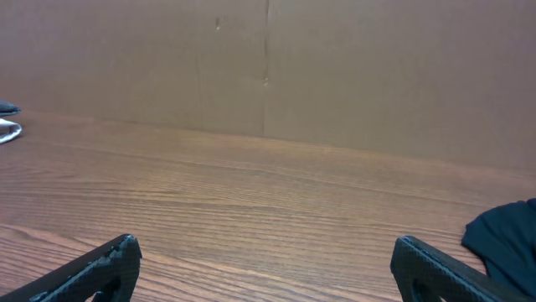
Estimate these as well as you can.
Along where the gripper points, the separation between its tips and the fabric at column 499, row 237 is 212 millimeters.
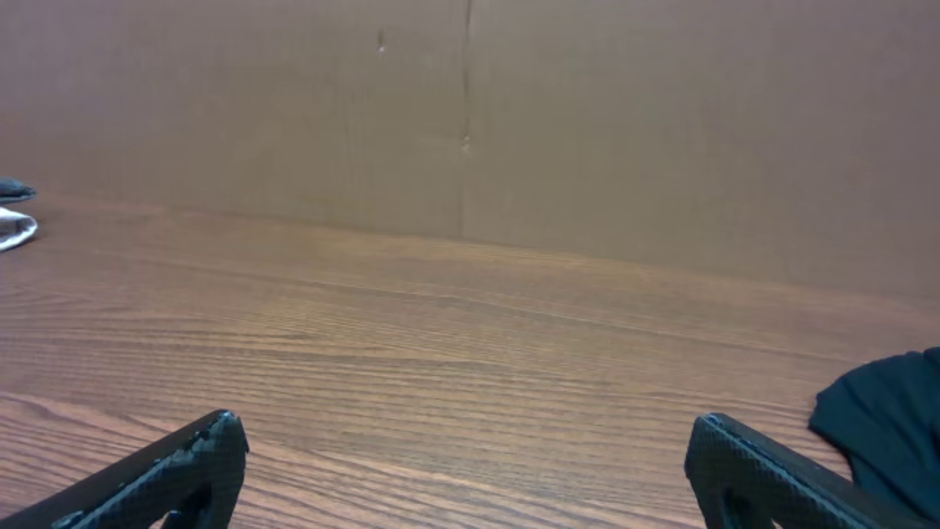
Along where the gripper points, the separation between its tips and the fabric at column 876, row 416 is 212 millimeters.
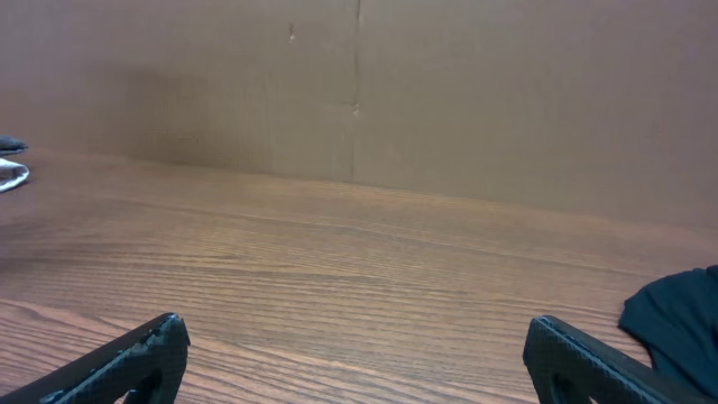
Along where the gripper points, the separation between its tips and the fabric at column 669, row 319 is 211 millimeters.
